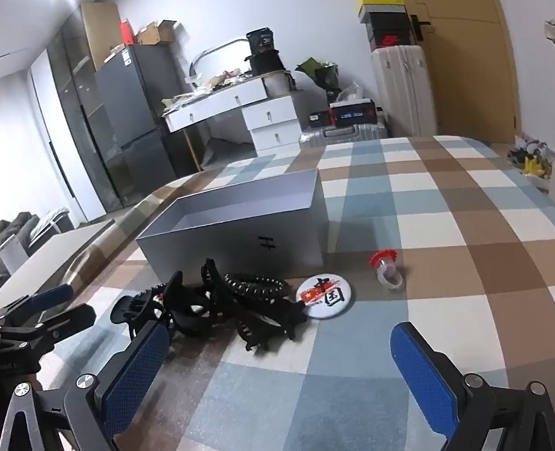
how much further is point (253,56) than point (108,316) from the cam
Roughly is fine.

It's 4 ft deeper.

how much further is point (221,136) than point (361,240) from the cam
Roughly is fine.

It's 7 ft deeper.

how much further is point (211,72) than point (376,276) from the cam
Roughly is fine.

It's 6 ft deeper.

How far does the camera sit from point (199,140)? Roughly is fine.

7 ft, roughly.

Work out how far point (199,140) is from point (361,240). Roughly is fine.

About 7 ft.

